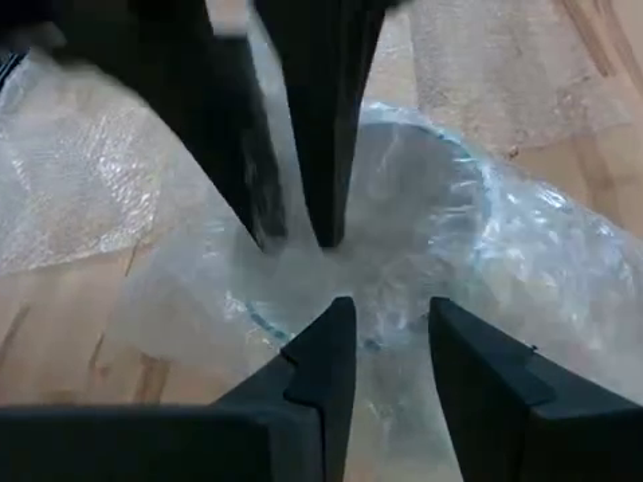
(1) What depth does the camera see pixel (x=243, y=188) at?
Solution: 0.131 m or so.
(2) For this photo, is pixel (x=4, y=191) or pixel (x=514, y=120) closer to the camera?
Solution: Pixel (x=514, y=120) is closest.
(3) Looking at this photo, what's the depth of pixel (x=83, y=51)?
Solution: It's about 0.113 m away.
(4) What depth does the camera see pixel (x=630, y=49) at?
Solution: Roughly 0.265 m from the viewpoint.
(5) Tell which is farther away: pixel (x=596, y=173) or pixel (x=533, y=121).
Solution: pixel (x=533, y=121)
